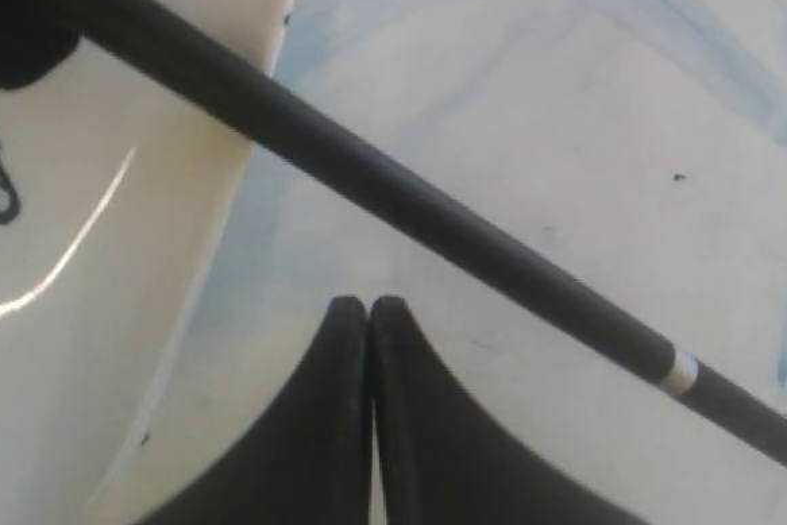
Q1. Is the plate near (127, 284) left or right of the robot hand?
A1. left

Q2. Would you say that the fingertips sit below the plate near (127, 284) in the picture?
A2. yes

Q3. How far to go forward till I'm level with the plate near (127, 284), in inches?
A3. 0.9 inches

